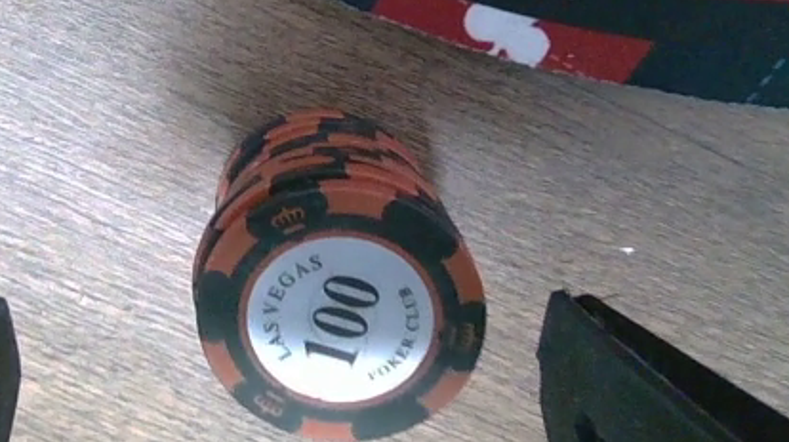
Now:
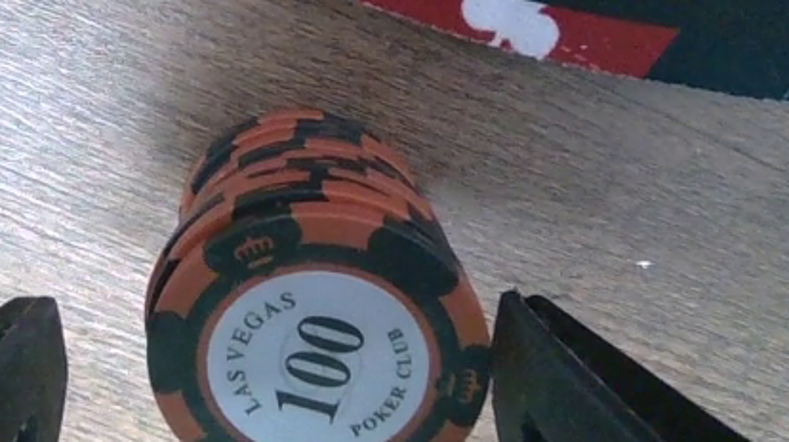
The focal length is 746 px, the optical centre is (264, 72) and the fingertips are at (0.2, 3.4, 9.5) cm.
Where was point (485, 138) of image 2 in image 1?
[484, 136]
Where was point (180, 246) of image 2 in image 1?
[224, 218]
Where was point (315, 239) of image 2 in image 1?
[339, 209]
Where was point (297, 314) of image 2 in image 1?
[324, 274]
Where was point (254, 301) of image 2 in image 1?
[287, 263]
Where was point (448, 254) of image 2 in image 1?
[449, 225]
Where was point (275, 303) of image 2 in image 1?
[305, 265]
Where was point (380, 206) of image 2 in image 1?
[393, 184]
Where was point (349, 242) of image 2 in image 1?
[367, 213]
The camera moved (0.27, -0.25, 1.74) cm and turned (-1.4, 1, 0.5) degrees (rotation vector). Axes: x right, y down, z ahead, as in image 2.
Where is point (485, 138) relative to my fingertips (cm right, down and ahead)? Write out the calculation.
Same point in image 1: (484, 136)
Lens distortion: small
Corrected for the turn = (484, 136) rotated by (1.4, -1, -0.5) degrees = (470, 116)
Parallax in y = 116 - 138 = -22 px
Pixels from centre = 116 - 72 = 44 px
Depth = (focal length × move down - pixels from centre × move ahead) / parallax = (746 × (-0.25) - 44 × 1.74) / (-22) = (-186.5 - 76.56) / (-22) = -263.06 / (-22) = 12.0 cm
Right of the camera = (x - centre x) × depth / focal length = (485 - 264) × 12.0 / 746 = 3.6 cm
Down from the camera = (y - centre y) × depth / focal length = (138 - 72) × 12.0 / 746 = 1.1 cm
From the fingertips = (right, down, depth) - fingertips = (3.6, 1.1, 12.0) - (0.2, 3.4, 9.5) = (3.4, -2.3, 2.5) cm
Between the fingers? no
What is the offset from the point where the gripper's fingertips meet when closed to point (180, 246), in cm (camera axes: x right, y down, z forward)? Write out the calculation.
Same point in image 1: (224, 218)
Lens distortion: small
Corrected for the turn = (224, 218) rotated by (1.4, -1, -0.5) degrees = (212, 200)
Parallax in y = 200 - 246 = -46 px
Pixels from centre = 200 - 72 = 128 px
Depth = (focal length × move down - pixels from centre × move ahead) / parallax = (746 × (-0.25) - 128 × 1.74) / (-46) = (-186.5 - 222.72) / (-46) = -409.22 / (-46) = 8.9 cm
Right of the camera = (x - centre x) × depth / focal length = (180 - 264) × 8.9 / 746 = -1.0 cm
Down from the camera = (y - centre y) × depth / focal length = (246 - 72) × 8.9 / 746 = 2.1 cm
From the fingertips = (right, down, depth) - fingertips = (-1.0, 2.1, 8.9) - (0.2, 3.4, 9.5) = (-1.2, -1.3, -0.6) cm
Between the fingers? maybe
